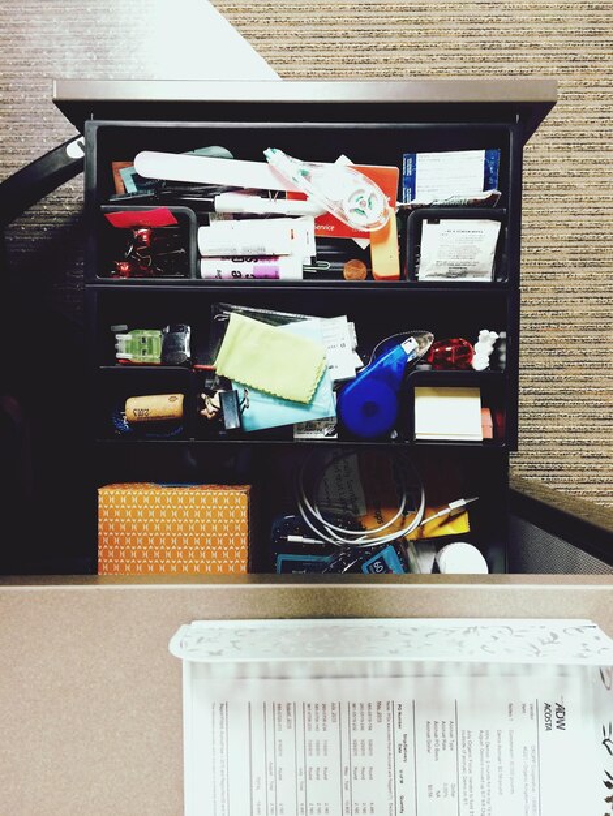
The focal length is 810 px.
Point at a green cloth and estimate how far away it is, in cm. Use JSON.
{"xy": [270, 359], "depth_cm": 61.6}
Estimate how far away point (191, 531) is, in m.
0.613
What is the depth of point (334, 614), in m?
0.508
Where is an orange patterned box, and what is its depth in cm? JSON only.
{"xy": [172, 529], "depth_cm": 61.3}
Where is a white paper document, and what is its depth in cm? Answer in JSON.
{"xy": [395, 746], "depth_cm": 49.1}
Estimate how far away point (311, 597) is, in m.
0.508
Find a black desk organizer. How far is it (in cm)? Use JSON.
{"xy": [365, 300], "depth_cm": 63.3}
